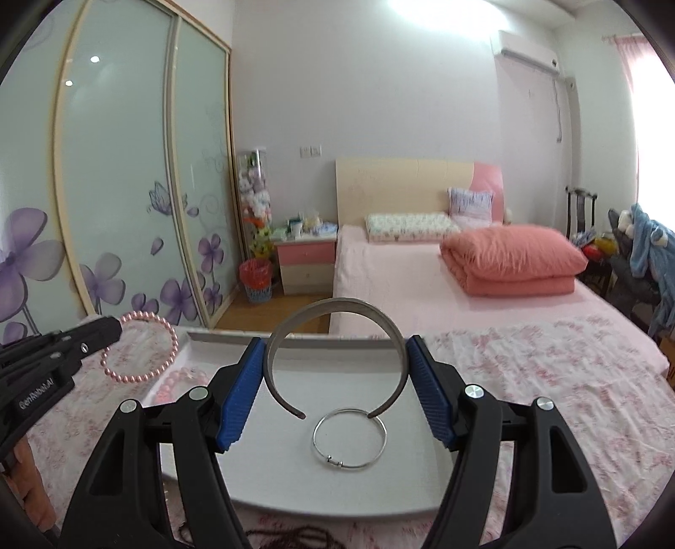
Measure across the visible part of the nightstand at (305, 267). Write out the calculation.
Physical size ~ 47.0 cm
Edges: (305, 235), (305, 293)
Size in the image = 293 - 235 = 58 px
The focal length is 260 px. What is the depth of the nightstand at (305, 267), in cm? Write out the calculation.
Depth = focal length * physical size / size in the image = 260 * 47.0 / 58 = 210.7 cm
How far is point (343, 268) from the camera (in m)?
1.415
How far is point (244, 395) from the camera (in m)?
0.083
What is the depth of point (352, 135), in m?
1.942
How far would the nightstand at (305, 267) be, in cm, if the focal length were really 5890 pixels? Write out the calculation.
Depth = focal length * physical size / size in the image = 5890 * 47.0 / 58 = 4772.9 cm
